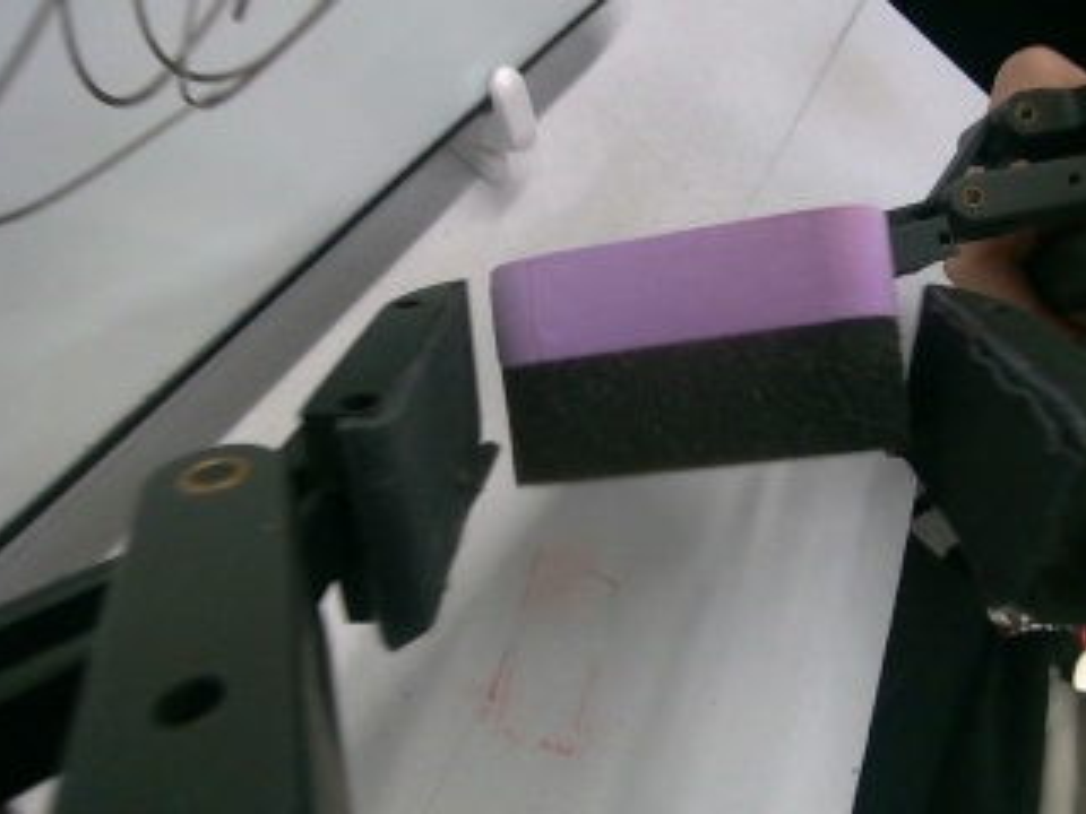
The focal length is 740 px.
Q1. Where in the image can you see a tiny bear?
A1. Not in this picture.

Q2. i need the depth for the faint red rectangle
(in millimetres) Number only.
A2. 178

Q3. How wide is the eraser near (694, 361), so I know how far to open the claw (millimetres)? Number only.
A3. 33

